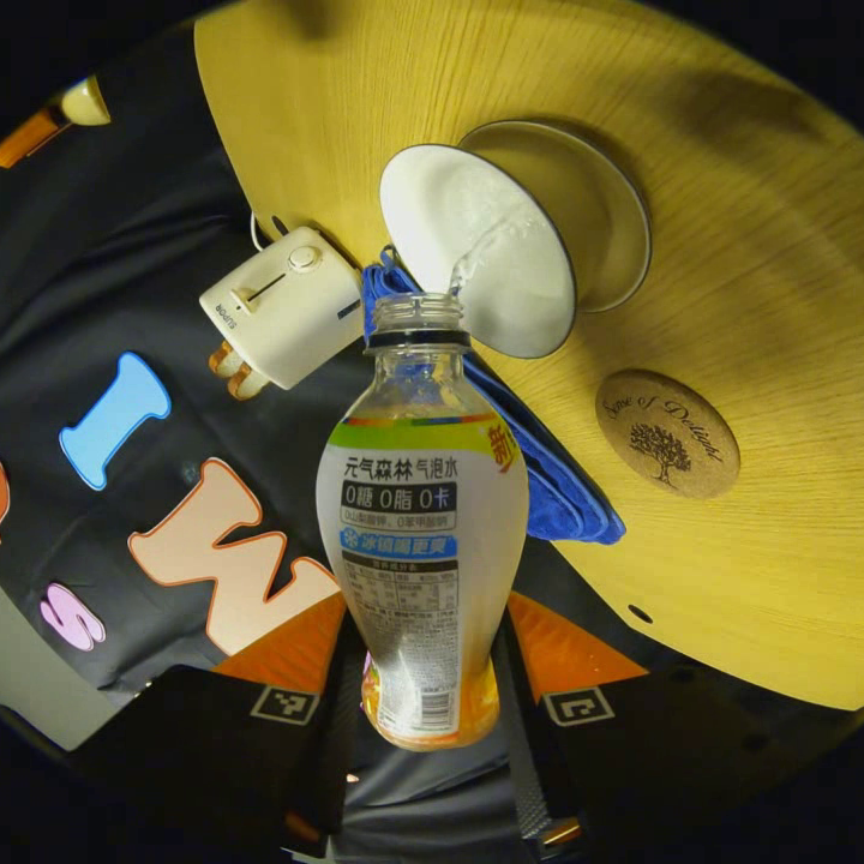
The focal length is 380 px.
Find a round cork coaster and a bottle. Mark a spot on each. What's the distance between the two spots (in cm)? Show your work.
Round cork coaster: at (665, 427), depth ≈ 17.4 cm
Bottle: at (425, 475), depth ≈ 8.0 cm
Gap across the image ≈ 12.4 cm
Depth gap = 17.4 - 8.0 = 9.4 cm
Total distance = sqrt(gap across the image^2 + depth gap^2) = sqrt(12.4^2 + 9.4^2) = 15.6 cm
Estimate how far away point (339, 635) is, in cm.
9.6
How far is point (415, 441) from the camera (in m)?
0.083
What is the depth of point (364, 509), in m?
0.081
